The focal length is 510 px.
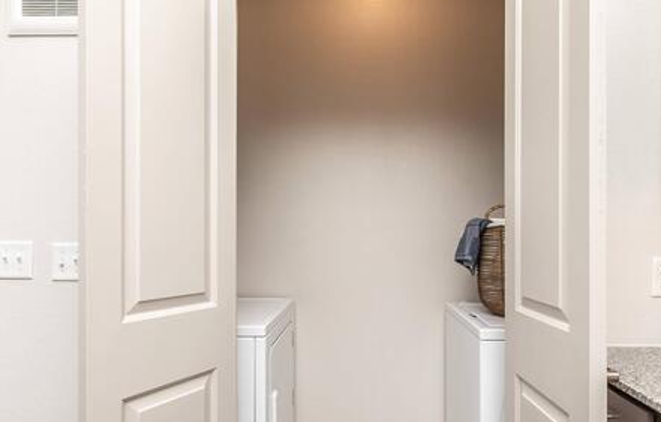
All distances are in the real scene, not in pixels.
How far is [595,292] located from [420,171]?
5.74 feet

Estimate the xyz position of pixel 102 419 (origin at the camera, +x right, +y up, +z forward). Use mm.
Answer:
(-541, -499, 1200)

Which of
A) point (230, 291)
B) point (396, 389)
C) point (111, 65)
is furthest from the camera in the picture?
point (396, 389)

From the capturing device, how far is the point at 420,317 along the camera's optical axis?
2700 millimetres

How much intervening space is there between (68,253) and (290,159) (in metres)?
1.37

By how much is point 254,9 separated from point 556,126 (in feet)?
6.88

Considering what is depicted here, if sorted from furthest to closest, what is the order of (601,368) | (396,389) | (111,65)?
(396,389), (111,65), (601,368)

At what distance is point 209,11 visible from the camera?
156 centimetres

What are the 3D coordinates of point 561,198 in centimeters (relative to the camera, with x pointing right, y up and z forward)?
(54, 3, 118)

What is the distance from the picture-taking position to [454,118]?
8.96 ft

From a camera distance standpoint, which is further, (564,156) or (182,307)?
(182,307)

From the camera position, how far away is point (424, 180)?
8.96 feet

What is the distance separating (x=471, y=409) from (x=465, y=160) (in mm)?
1324

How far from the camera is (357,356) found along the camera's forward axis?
2.72 metres

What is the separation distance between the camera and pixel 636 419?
1128 millimetres

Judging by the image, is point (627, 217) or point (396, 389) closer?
point (627, 217)

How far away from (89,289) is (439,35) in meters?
2.25

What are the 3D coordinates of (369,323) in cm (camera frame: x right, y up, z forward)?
(21, -62, 273)

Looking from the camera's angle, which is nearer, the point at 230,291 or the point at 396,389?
the point at 230,291

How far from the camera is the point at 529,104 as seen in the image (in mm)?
1393

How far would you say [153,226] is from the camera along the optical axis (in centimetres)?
133

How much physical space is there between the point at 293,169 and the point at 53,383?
1.56 meters

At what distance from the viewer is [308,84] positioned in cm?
282
